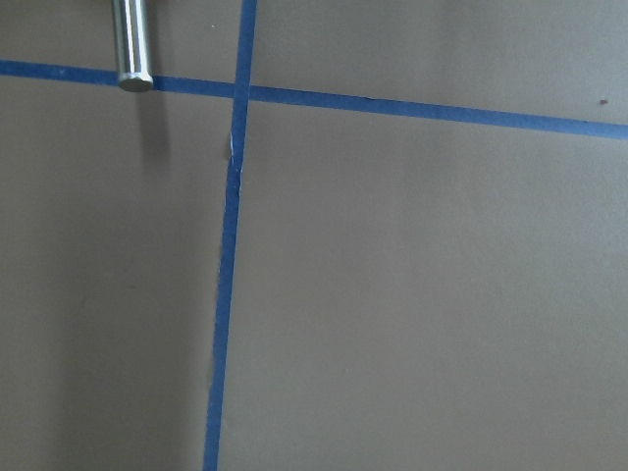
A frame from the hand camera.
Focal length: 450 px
the spot at pixel x=313, y=276 depth estimate = 31 centimeters
depth to the spot at pixel x=437, y=151 = 32 centimeters
depth of the spot at pixel x=464, y=187 = 32 centimeters
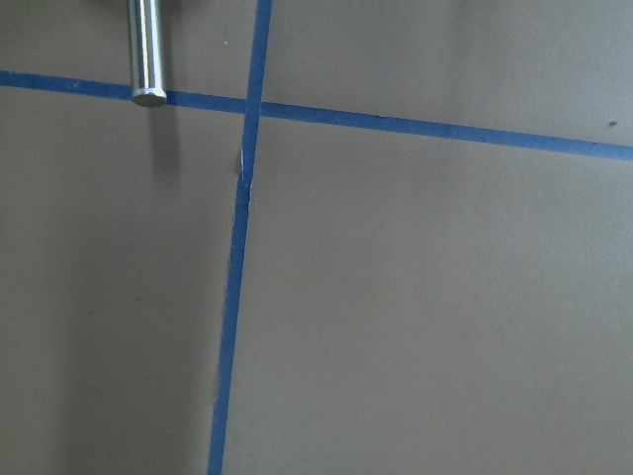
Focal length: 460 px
the spot at pixel x=413, y=153 depth estimate = 32 centimeters
depth to the spot at pixel x=610, y=194 = 33 centimeters
depth of the spot at pixel x=323, y=303 = 32 centimeters
